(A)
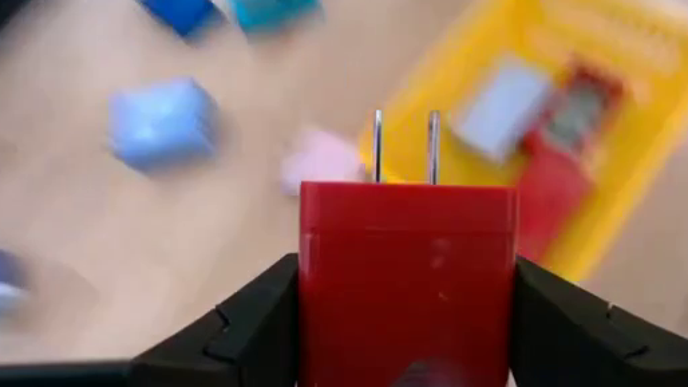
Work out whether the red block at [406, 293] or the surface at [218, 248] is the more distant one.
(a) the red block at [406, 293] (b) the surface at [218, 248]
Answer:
(b)
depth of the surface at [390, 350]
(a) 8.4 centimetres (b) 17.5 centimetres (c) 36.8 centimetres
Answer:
(a)
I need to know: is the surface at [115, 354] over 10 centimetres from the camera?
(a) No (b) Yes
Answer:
(b)
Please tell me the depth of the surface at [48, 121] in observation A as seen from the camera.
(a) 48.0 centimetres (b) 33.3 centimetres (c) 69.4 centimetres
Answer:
(b)
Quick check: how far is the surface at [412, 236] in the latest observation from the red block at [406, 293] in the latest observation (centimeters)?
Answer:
1.1 centimetres
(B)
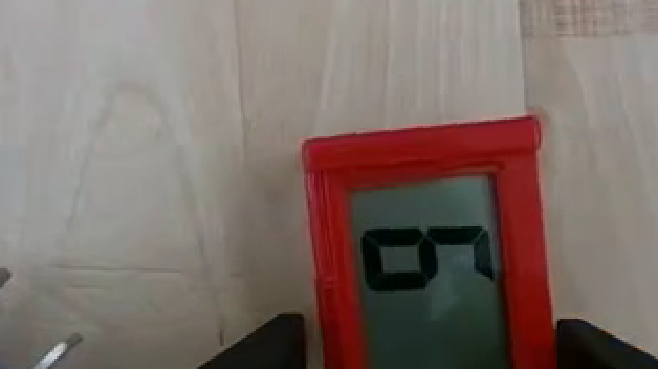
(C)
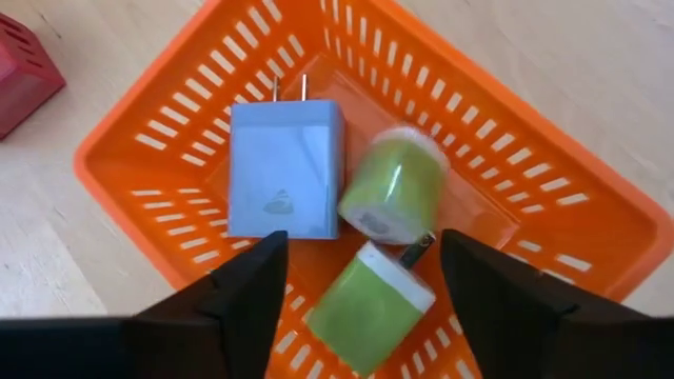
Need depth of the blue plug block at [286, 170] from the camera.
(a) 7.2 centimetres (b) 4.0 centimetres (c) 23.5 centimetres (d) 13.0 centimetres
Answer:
(d)
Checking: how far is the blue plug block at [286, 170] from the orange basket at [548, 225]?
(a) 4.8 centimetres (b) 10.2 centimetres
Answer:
(b)
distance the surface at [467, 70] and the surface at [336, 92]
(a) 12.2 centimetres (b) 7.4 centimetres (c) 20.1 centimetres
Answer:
(b)
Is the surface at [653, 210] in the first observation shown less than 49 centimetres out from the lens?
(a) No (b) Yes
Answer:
(b)
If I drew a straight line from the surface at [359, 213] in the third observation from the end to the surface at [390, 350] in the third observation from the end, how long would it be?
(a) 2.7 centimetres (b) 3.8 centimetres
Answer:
(a)
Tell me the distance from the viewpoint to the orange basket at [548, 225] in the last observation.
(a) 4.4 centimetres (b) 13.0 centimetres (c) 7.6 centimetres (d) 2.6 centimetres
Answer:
(b)
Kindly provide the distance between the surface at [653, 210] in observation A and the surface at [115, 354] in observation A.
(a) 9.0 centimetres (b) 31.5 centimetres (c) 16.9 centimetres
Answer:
(b)
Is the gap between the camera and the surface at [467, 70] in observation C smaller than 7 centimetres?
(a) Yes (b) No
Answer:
(b)
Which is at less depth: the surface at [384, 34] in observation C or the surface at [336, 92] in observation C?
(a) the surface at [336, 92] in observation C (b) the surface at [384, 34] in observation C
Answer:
(b)
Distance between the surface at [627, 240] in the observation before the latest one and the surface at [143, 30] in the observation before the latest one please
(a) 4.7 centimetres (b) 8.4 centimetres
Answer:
(b)
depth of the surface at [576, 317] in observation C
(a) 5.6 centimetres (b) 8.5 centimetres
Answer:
(a)
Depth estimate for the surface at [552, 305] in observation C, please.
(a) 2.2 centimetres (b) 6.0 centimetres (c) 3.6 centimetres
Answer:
(b)
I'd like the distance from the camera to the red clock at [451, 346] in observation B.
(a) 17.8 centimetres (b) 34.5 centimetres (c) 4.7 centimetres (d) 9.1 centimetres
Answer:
(d)
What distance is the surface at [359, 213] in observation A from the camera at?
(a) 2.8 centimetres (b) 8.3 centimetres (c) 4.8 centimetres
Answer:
(b)
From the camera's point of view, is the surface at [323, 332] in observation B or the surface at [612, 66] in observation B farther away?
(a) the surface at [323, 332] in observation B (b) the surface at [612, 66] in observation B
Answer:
(b)
